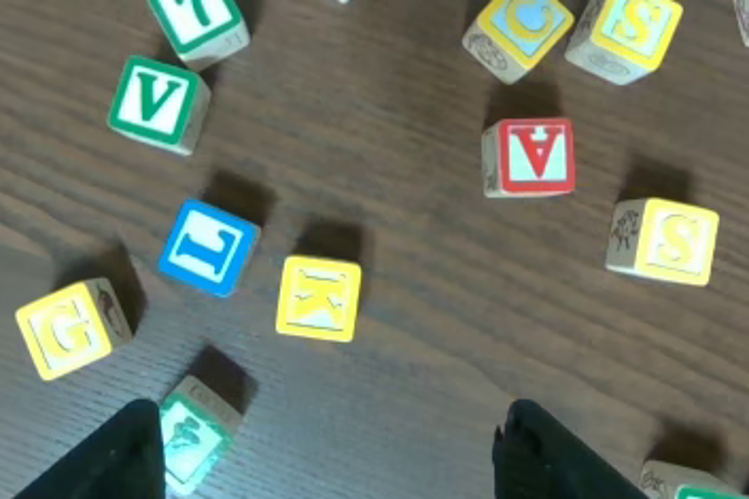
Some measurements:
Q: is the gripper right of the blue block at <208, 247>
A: Yep.
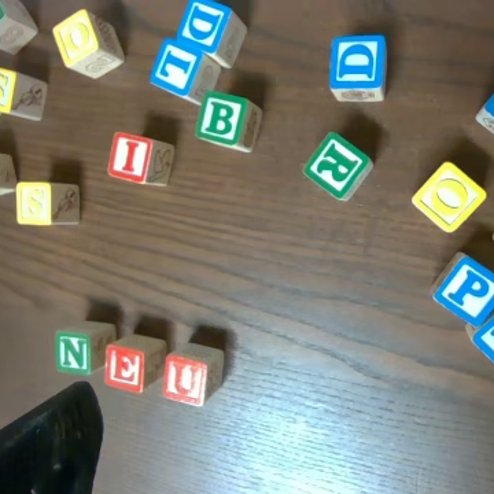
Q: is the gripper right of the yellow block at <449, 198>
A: Nope.
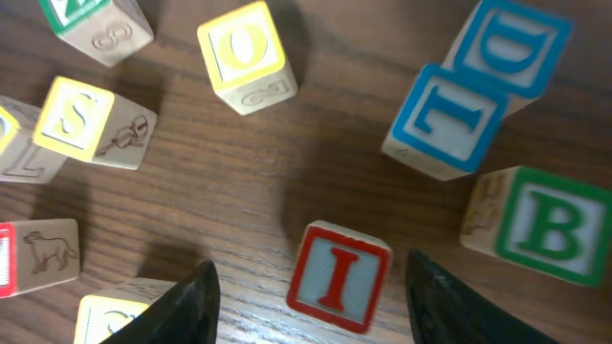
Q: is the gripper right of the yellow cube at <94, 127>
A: Yep.
